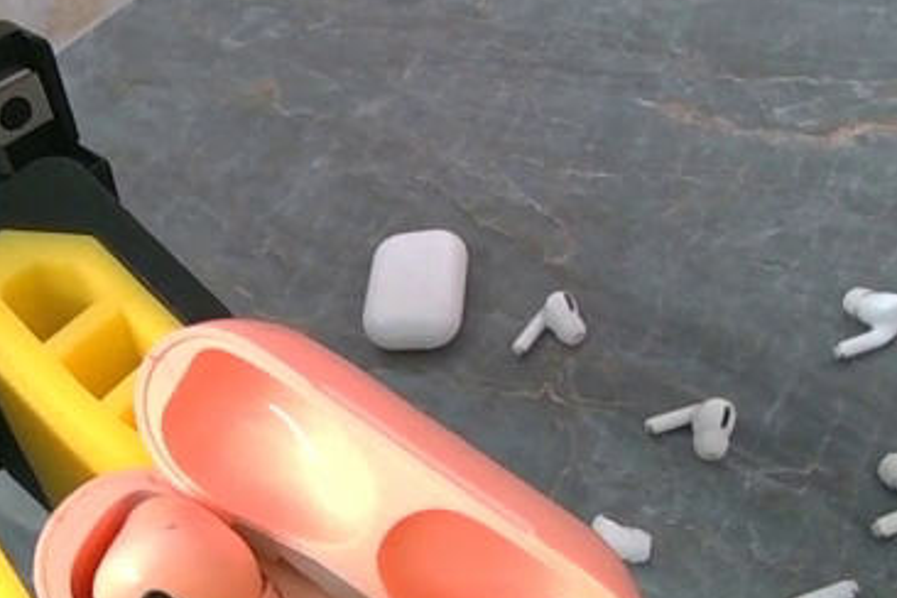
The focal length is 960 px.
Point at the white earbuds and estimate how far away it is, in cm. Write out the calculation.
Location: (873, 319)
Endpoints: (867, 352), (878, 292)
Size in pixels = sqrt((878 - 867)**2 + (352 - 292)**2) = 61 px
Real size ~ 2.4 cm
Depth = focal length * real size / size in pixels = 960 * 2.4 / 61 = 37.8 cm
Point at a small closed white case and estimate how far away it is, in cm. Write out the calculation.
Location: (415, 287)
Endpoints: (367, 286), (465, 294)
Size in pixels = sqrt((465 - 367)**2 + (294 - 286)**2) = 98 px
Real size ~ 4.4 cm
Depth = focal length * real size / size in pixels = 960 * 4.4 / 98 = 43.1 cm
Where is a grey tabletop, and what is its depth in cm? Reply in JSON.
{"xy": [780, 20], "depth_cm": 47.9}
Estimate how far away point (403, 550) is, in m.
0.096
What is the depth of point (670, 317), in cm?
40.0
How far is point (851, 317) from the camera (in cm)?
37.6
